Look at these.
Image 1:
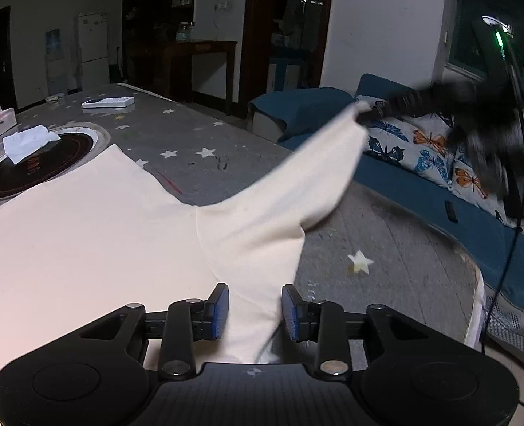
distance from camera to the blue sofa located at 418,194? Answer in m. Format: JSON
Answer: {"result_m": 1.006}
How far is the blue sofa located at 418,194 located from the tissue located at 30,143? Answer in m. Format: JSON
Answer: {"result_m": 1.288}
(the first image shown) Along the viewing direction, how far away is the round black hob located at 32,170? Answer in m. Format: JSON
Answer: {"result_m": 0.317}
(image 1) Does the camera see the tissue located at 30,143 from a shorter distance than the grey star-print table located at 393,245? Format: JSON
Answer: {"result": false}
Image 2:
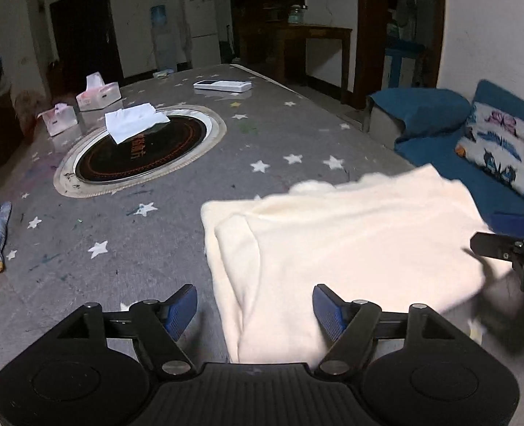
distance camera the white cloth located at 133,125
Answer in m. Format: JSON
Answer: {"result_m": 0.482}
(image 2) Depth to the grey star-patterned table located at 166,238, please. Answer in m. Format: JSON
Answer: {"result_m": 0.244}
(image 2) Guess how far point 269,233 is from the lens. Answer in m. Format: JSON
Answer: {"result_m": 0.210}
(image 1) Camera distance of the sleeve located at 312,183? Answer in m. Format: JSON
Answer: {"result_m": 0.253}
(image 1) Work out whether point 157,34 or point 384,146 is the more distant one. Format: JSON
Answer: {"result": "point 157,34"}
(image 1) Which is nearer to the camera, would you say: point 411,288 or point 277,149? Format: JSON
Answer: {"result": "point 411,288"}
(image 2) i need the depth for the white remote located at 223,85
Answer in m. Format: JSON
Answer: {"result_m": 0.600}
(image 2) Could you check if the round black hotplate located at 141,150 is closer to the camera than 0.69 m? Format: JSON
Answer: {"result": true}
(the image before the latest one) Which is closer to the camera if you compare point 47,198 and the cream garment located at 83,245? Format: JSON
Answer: {"result": "cream garment located at 83,245"}
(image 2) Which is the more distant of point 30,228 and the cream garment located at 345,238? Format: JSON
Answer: {"result": "point 30,228"}
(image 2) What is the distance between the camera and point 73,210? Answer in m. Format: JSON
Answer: {"result_m": 0.287}
